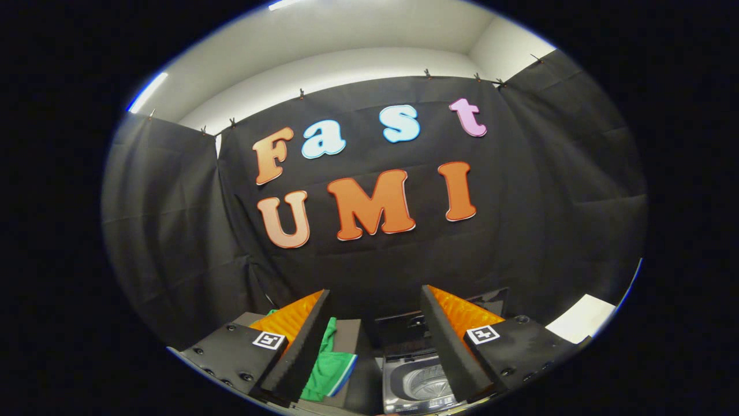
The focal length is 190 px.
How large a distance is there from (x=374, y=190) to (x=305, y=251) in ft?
1.74

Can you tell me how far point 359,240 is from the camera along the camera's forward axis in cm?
92.7

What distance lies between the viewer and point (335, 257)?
95.4 cm

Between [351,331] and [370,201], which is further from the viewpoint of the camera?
[370,201]

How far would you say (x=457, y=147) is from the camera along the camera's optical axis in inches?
33.76

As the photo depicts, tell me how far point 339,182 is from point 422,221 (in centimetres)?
46.4

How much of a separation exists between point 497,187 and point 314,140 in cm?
103.5

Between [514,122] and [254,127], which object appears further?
[254,127]

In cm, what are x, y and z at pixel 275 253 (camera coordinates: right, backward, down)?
(-59.8, -100.8, 25.9)

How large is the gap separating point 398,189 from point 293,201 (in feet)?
1.82

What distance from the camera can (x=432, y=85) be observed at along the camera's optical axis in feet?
2.81

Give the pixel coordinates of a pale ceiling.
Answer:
(346, 40)

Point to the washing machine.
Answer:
[413,386]

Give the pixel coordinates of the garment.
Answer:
(327, 369)

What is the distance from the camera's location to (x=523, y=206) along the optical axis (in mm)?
822

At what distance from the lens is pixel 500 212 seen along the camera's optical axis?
846mm

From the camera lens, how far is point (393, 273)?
3.034 feet

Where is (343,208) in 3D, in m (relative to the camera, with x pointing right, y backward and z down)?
(-0.154, -0.923, -0.039)

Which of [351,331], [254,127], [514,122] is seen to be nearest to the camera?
[351,331]

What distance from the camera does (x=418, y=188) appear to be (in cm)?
88.4
